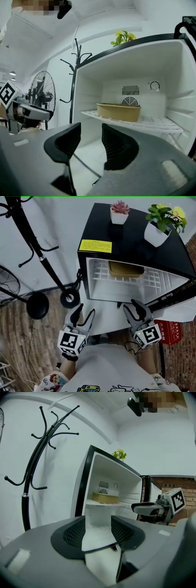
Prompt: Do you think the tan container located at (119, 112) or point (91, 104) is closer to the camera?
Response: The tan container located at (119, 112)

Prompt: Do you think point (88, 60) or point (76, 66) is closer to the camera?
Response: Point (88, 60)

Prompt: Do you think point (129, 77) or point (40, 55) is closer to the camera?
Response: Point (129, 77)

